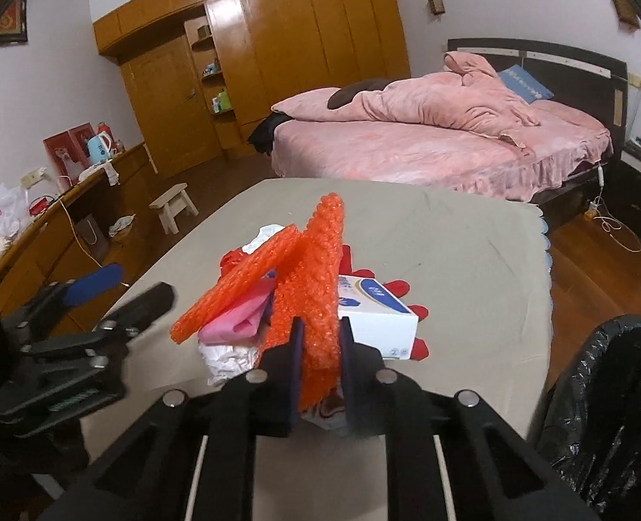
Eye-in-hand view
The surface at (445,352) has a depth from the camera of 0.202 meters.
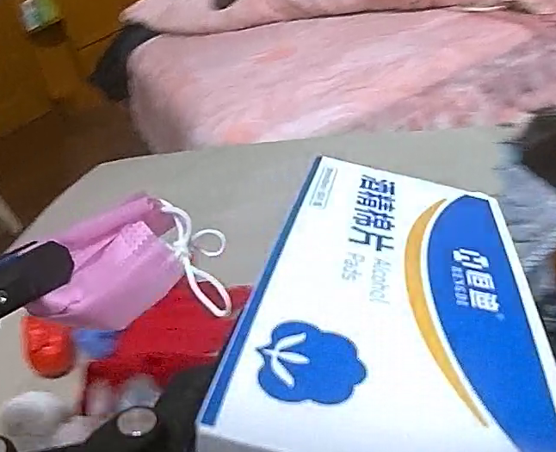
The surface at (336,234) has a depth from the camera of 0.122 meters.
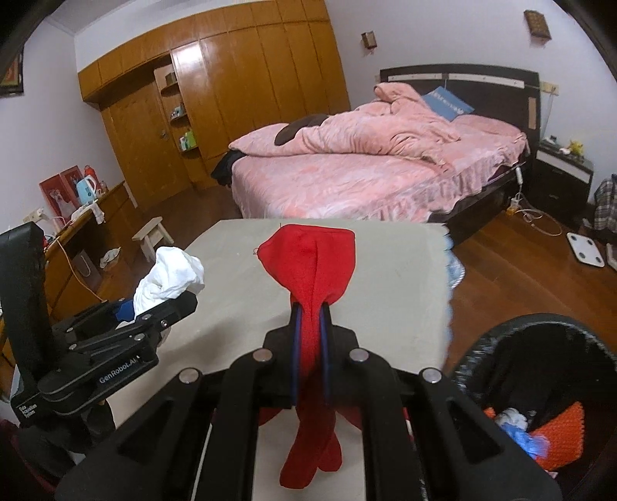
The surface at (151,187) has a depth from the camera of 2.948 meters.
